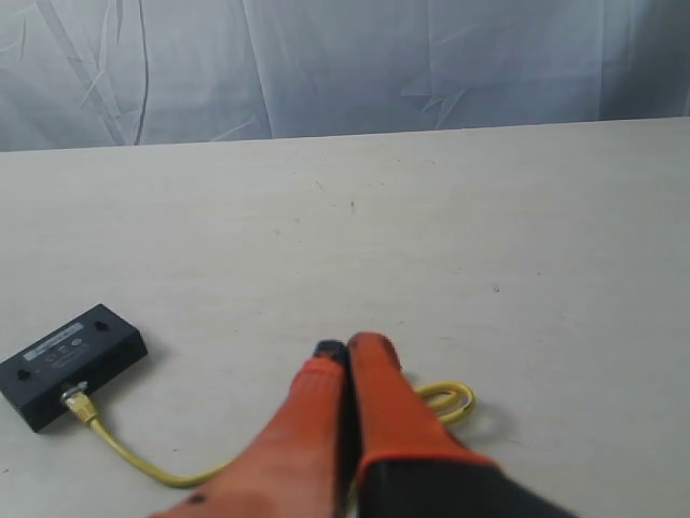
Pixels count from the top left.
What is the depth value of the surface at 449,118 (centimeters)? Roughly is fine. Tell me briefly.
The surface at 449,118 has a depth from the camera of 78 centimeters.
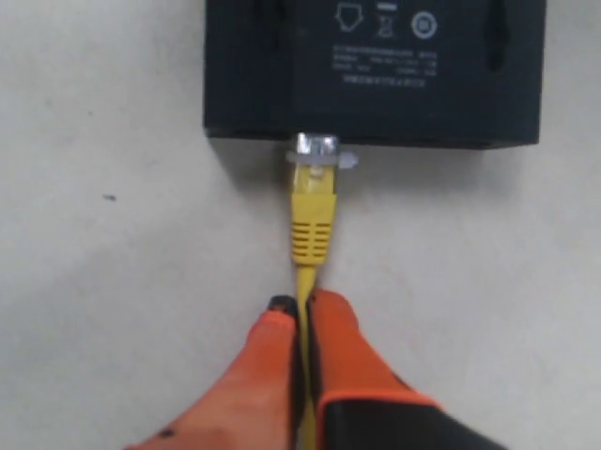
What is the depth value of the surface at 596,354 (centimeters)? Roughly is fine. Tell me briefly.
The surface at 596,354 has a depth from the camera of 15 centimeters.
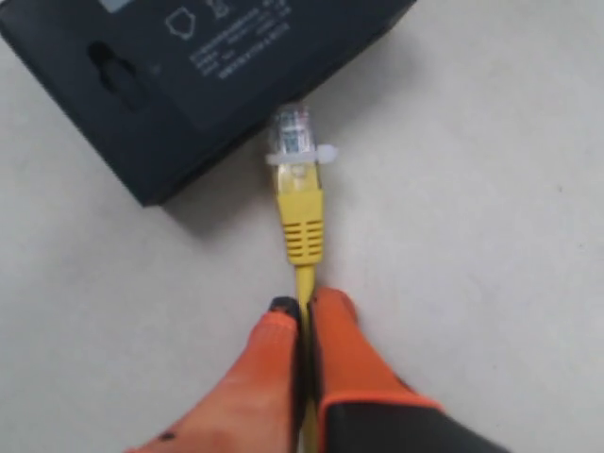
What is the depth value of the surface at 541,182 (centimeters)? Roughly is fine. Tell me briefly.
The surface at 541,182 has a depth from the camera of 15 centimeters.
